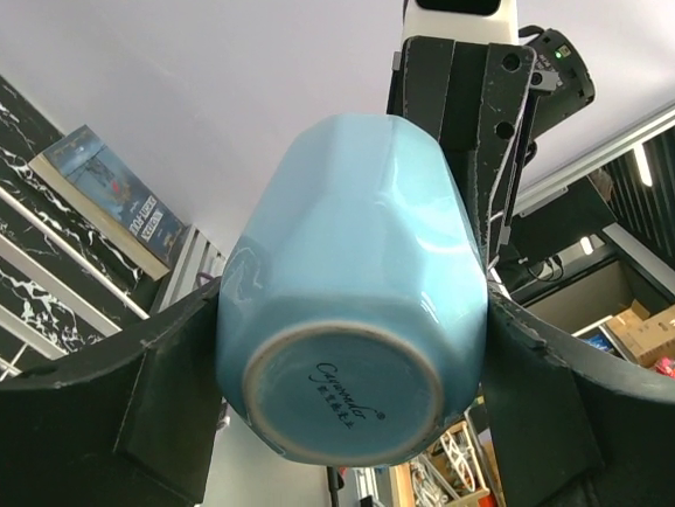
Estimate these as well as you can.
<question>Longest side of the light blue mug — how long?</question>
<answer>Approx. 11.2 cm.</answer>
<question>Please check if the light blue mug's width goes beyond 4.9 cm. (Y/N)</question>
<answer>Y.</answer>
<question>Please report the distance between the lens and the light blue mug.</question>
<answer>Approx. 9.6 cm.</answer>
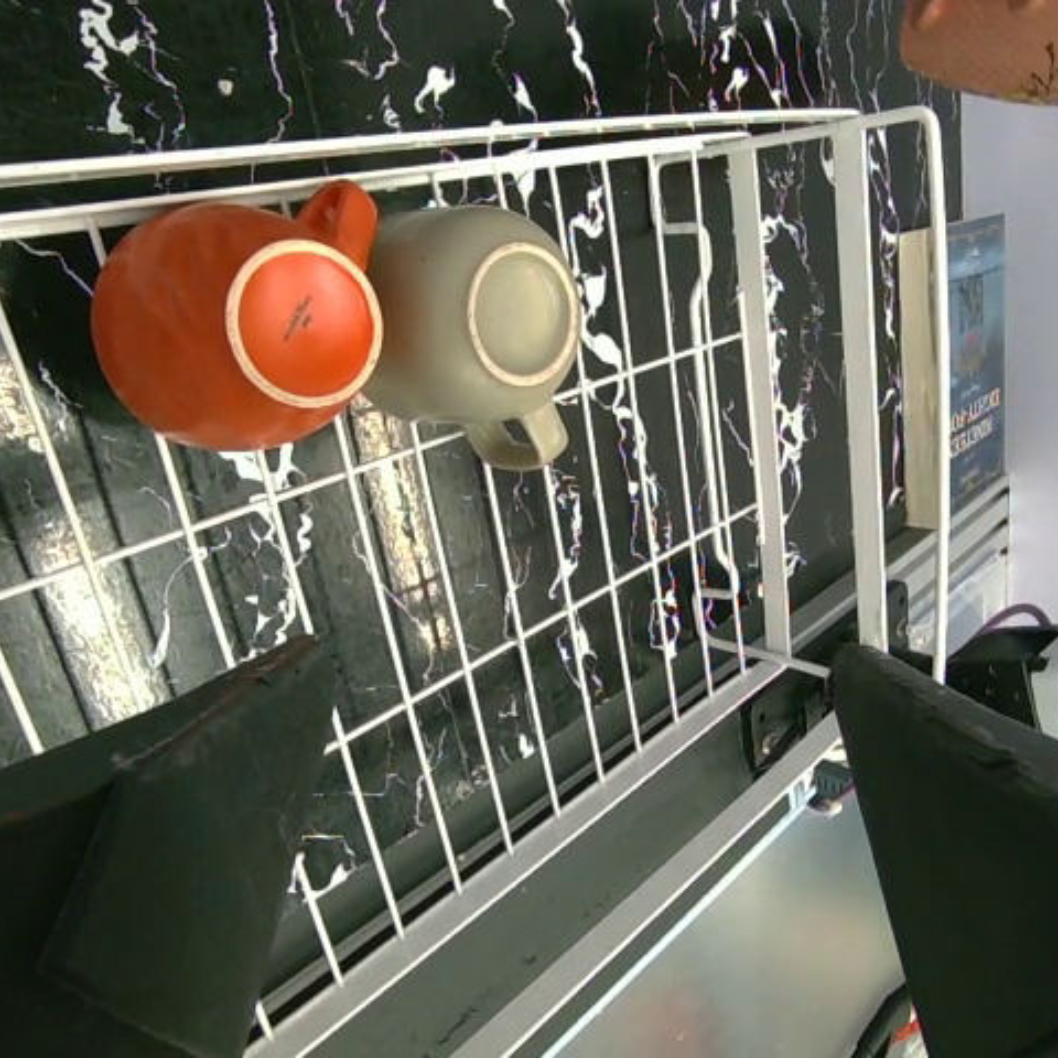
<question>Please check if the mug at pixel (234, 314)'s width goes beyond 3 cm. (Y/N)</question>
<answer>Y.</answer>
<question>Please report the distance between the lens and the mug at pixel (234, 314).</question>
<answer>Approx. 18.5 cm.</answer>
